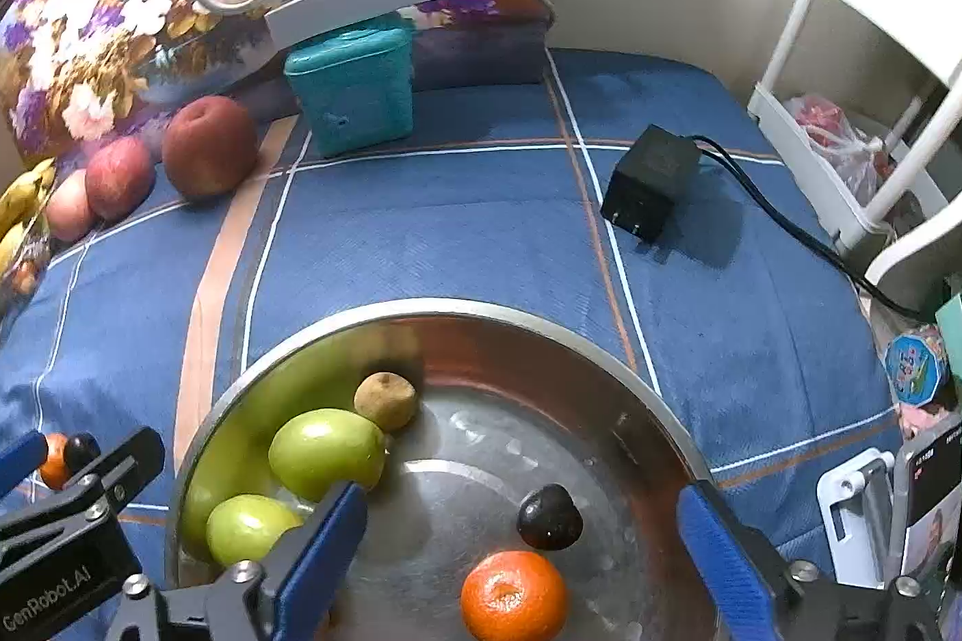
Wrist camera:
1. Ignoring the half of the frame that the black adapter is in, which half remains to look at, right or left?
left
2. Which way, right or left, should the black adapter be pushed, as seen from the camera, to bring it to the middle of the picture?
left
